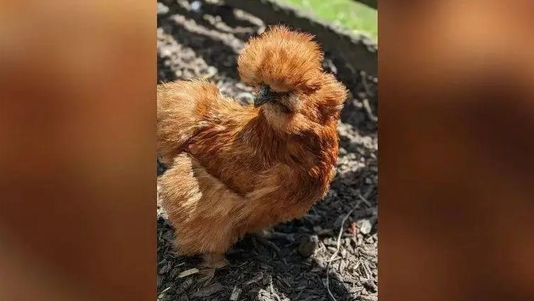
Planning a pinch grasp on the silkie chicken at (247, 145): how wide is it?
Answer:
22.9 cm
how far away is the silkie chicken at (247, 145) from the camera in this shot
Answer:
89.5 cm
